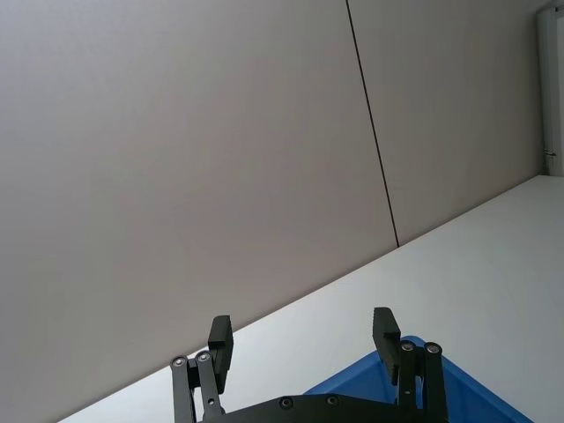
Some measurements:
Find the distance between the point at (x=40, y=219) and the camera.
437 millimetres from the camera.

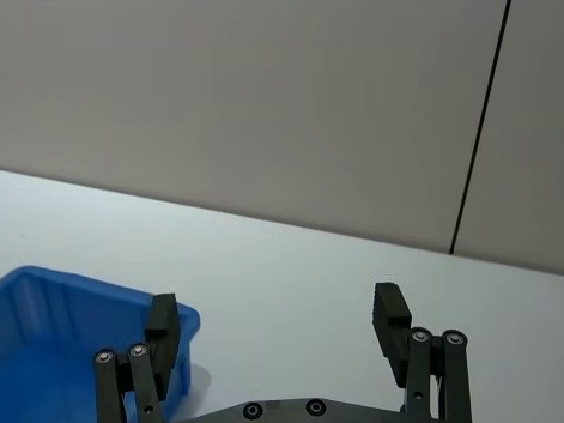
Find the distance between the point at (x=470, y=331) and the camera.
464 millimetres from the camera.

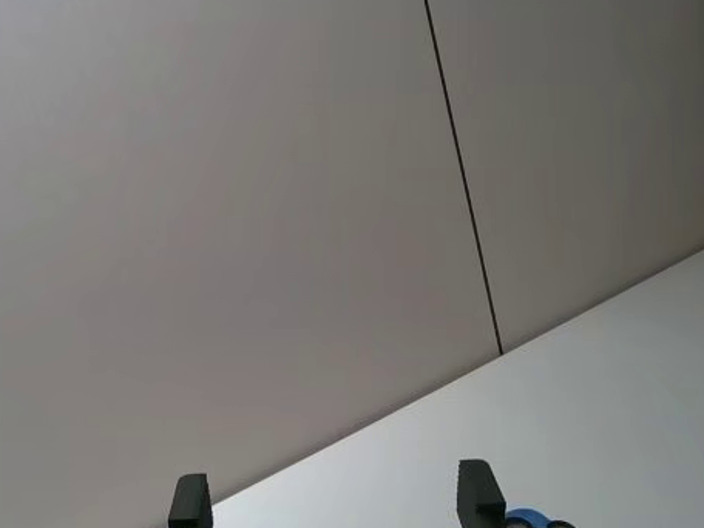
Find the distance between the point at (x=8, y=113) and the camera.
435 millimetres from the camera.

